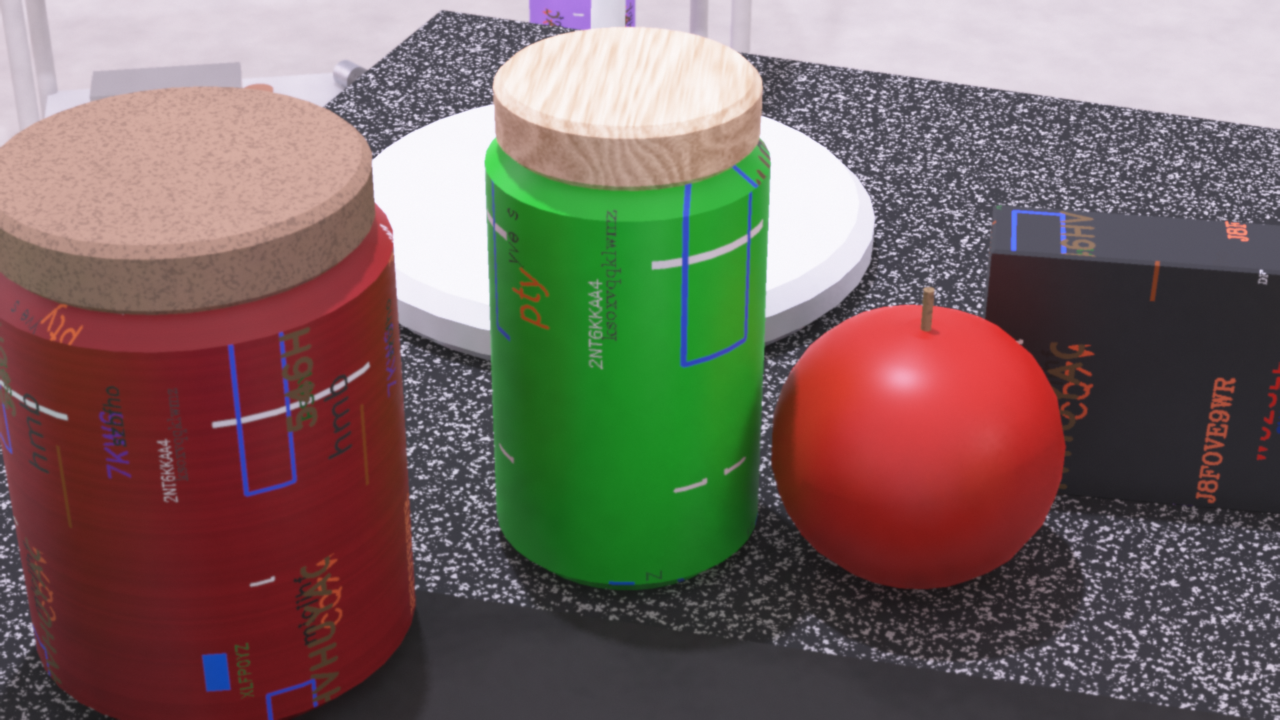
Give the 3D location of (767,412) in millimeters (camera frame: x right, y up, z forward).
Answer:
(34, -14, 580)

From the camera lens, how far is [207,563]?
432 millimetres

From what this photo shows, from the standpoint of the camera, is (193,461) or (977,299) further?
(977,299)

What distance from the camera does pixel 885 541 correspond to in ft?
1.58

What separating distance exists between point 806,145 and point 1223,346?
0.20 metres

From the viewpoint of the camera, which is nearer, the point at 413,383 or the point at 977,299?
the point at 413,383

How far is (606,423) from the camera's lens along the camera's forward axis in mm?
480

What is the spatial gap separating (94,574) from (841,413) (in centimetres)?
16.5

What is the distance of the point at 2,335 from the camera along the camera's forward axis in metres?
0.42

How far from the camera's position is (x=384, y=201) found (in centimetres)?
64.9

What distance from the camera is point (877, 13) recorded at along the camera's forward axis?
2.49 meters

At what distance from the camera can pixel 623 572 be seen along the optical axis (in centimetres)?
50.1

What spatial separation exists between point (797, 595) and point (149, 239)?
7.28 inches

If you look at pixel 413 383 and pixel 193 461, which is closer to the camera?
pixel 193 461

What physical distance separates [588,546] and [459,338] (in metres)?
0.12

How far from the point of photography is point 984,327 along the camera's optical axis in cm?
49.6

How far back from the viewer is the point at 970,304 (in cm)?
63.2

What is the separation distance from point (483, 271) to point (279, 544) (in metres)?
0.19

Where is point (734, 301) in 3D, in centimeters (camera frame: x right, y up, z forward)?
(2.1, 1.3, 47.6)

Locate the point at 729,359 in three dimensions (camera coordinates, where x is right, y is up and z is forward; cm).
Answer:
(2.0, 0.0, 48.2)

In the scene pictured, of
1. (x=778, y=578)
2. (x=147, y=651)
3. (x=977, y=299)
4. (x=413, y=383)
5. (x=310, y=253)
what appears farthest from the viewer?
(x=977, y=299)

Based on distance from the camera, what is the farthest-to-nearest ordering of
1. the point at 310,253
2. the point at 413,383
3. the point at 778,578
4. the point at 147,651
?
the point at 413,383, the point at 778,578, the point at 147,651, the point at 310,253

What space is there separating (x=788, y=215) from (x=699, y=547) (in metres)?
0.17
